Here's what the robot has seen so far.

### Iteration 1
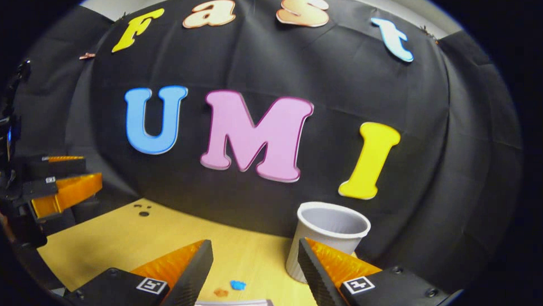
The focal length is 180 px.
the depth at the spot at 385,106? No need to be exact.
20 inches.
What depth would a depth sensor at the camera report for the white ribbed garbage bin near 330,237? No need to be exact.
14 inches.
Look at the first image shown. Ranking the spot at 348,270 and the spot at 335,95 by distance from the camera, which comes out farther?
The spot at 335,95.
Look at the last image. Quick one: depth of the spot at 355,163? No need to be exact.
22 inches.

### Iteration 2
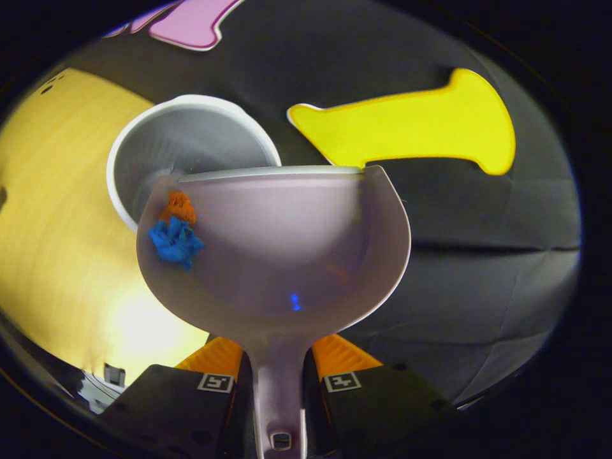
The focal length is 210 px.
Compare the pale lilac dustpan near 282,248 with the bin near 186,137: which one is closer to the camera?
The pale lilac dustpan.
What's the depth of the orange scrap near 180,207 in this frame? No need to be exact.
6 inches.

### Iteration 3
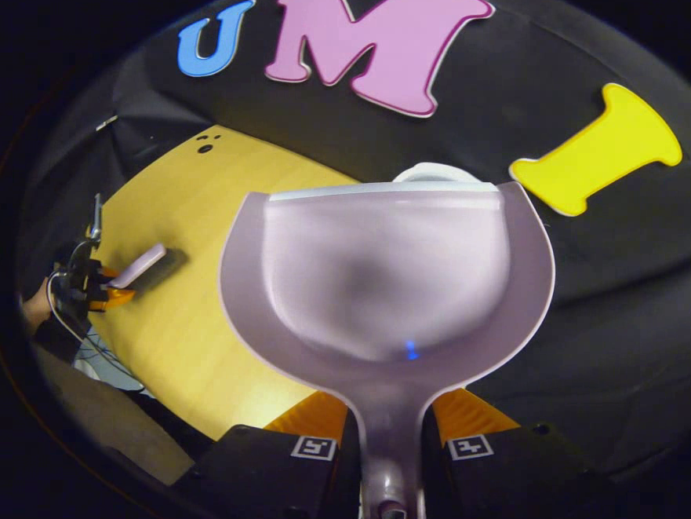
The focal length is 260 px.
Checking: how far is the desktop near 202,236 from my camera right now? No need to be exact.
20 inches.
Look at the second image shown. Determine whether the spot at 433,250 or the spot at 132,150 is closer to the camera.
The spot at 132,150.
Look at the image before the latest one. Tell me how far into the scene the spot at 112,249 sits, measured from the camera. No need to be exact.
10 inches.
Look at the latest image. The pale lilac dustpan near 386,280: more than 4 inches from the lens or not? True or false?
True.
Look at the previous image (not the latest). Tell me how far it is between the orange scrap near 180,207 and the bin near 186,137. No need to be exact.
6 inches.
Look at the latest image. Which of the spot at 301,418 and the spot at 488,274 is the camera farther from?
The spot at 488,274.
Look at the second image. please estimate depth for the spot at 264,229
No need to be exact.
6 inches.
